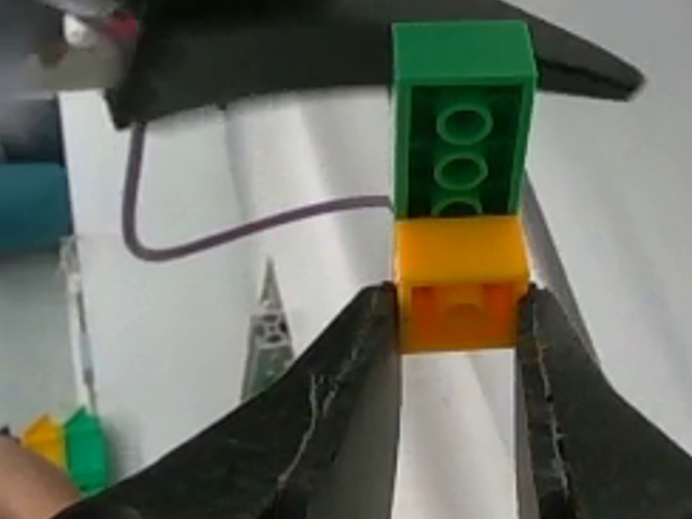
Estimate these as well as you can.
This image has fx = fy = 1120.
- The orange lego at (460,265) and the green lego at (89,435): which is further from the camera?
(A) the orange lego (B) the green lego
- B
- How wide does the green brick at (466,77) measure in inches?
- 0.6 inches.
